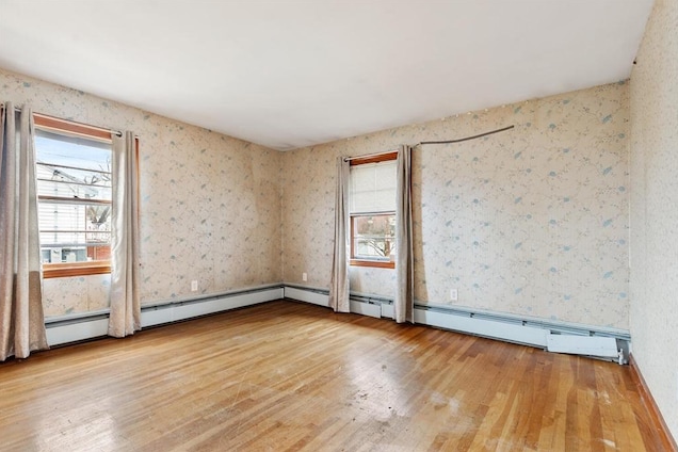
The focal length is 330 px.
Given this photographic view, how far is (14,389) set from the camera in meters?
2.39

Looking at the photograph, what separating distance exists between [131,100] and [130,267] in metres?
1.83

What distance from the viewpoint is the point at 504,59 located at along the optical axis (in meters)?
2.68

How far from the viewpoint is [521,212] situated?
3.51m

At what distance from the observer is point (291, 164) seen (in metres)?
5.64

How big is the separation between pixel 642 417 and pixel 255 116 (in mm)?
4374

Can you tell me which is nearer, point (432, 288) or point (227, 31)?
point (227, 31)

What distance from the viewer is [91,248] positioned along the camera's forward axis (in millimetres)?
3567

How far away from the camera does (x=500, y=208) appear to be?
363 cm

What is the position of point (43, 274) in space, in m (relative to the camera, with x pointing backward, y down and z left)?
(-3.16, 0.47, 2.85)

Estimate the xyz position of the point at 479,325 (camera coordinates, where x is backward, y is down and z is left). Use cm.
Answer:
(-372, 113, -159)

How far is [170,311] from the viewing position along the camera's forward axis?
4.12 metres

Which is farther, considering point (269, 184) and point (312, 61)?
point (269, 184)

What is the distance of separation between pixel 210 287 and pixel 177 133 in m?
2.11

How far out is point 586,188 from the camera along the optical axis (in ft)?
10.4

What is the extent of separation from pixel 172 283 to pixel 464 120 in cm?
413

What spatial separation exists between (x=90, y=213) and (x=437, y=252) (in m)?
4.00

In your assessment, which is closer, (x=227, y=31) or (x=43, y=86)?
(x=227, y=31)

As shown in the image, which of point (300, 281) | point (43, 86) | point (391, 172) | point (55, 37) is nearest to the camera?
point (55, 37)

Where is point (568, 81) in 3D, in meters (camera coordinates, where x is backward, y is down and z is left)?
(-3.05, -1.34, -2.13)

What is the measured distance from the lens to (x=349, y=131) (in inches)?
183

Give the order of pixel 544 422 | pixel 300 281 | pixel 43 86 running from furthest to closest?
pixel 300 281 → pixel 43 86 → pixel 544 422

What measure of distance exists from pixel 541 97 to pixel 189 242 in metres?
4.48
